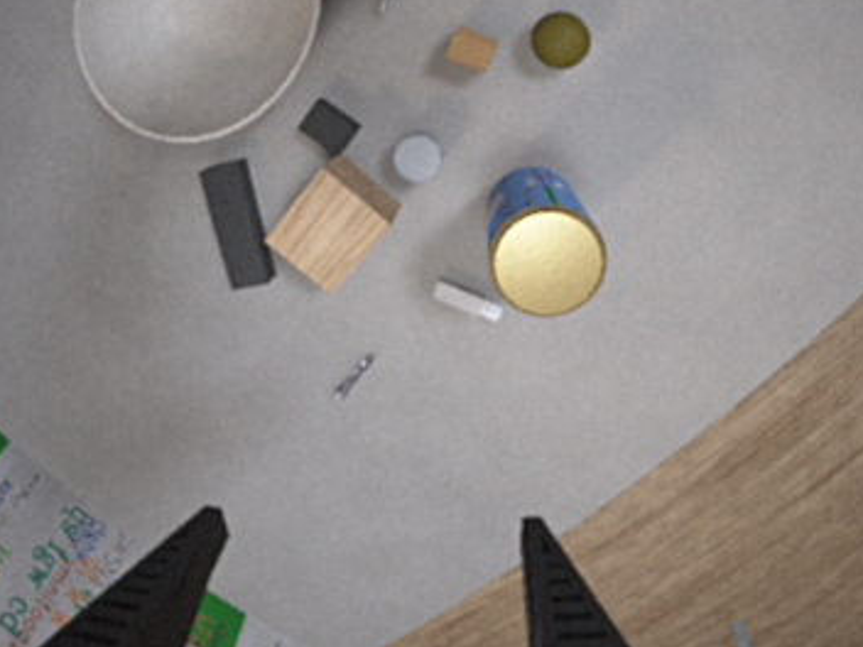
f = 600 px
Estimate the distance between the camera and the can at [543, 243]. -> 31.9 centimetres
In end-effector terms, how much left/right and up/down until the tool tip points at the block at [334, 224]? -> 6.5 centimetres to the left; 1.6 centimetres up
Is the can at [543, 243] positioned to the left or right of the gripper in this frame? -> right
